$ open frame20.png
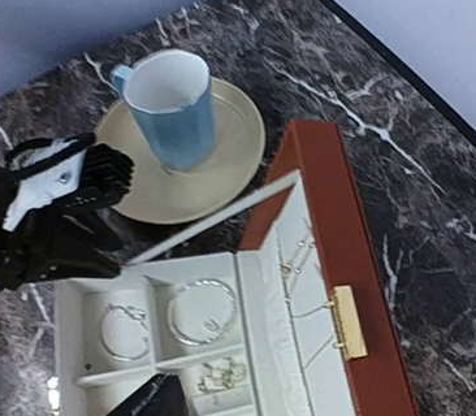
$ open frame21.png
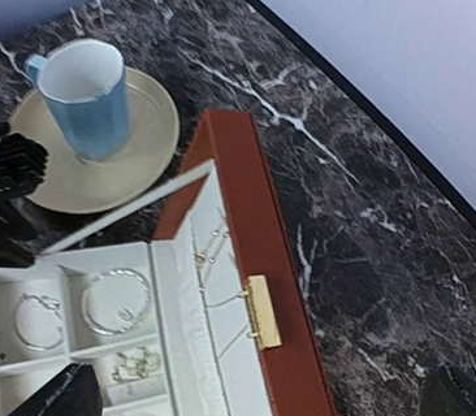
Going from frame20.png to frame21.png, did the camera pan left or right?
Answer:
right
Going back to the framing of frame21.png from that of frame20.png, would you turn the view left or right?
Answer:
right
